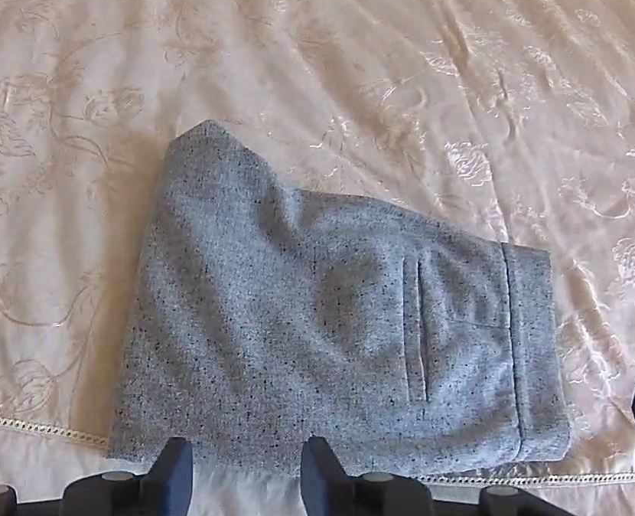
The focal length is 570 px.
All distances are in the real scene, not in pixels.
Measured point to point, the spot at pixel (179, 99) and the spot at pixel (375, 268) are 0.262 metres apart.
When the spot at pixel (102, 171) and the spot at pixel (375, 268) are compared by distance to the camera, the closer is the spot at pixel (375, 268).
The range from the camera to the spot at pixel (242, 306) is 0.354 metres.
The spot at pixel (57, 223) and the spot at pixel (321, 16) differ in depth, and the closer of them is the spot at pixel (57, 223).
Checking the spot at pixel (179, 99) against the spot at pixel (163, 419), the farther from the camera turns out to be the spot at pixel (179, 99).
